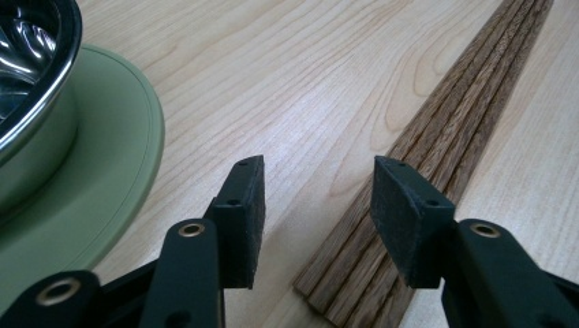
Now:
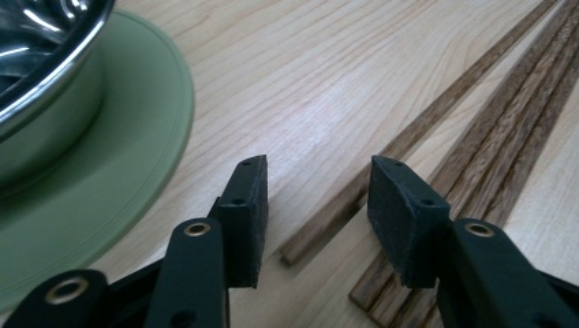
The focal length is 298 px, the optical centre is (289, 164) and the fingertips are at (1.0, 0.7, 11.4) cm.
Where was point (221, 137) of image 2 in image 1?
[190, 161]
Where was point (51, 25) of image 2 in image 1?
[23, 67]
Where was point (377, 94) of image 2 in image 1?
[335, 111]
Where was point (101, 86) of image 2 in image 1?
[76, 119]
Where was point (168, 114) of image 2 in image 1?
[139, 142]
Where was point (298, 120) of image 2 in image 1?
[260, 142]
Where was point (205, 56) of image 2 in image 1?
[174, 85]
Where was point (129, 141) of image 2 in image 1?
[102, 171]
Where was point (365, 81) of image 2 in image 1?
[323, 100]
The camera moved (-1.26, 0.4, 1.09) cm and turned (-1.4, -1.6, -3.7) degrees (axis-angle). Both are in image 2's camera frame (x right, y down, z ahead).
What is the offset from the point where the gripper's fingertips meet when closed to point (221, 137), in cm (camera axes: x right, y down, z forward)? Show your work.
In image 1: (190, 161)
Lens distortion: small
Corrected for the turn = (190, 161) rotated by (1.4, 1.6, 3.7) degrees = (200, 148)
Disparity in x = 200 - 221 = -21 px
Pixels from centre = 200 - 289 = -89 px
Depth = (focal length × move right - pixels from centre × move ahead) / disparity = (298 × (-1.26) - (-89) × 1.09) / (-21) = (-375.48 - (-97.01)) / (-21) = -278.47 / (-21) = 13.3 cm
Right of the camera = (x - centre x) × depth / focal length = (221 - 289) × 13.3 / 298 = -3.0 cm
Down from the camera = (y - centre y) × depth / focal length = (137 - 164) × 13.3 / 298 = -1.2 cm
From the fingertips = (right, down, depth) - fingertips = (-3.0, -1.2, 13.3) - (1.0, 0.7, 11.4) = (-4.0, -1.9, 1.9) cm
Would closing now pinch that exact spot? no
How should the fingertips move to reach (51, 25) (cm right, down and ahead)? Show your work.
In image 1: (23, 67)
Lens distortion: small
Corrected for the turn = (23, 67) rotated by (1.4, 1.6, 3.7) degrees = (42, 45)
Disparity in y = 45 - 25 = 20 px
Pixels from centre = 45 - 164 = -119 px
Depth = (focal length × move down - pixels from centre × move ahead) / disparity = (298 × 0.4 - (-119) × 1.09) / 20 = (119.2 - (-129.71)) / 20 = 248.91 / 20 = 12.4 cm
Right of the camera ≈ -10.1 cm
Down from the camera ≈ -5.9 cm
From the fingertips = (right, down, depth) - fingertips = (-10.1, -5.9, 12.4) - (1.0, 0.7, 11.4) = (-11.1, -6.6, 1.0) cm
Would closing now pinch that exact spot? no
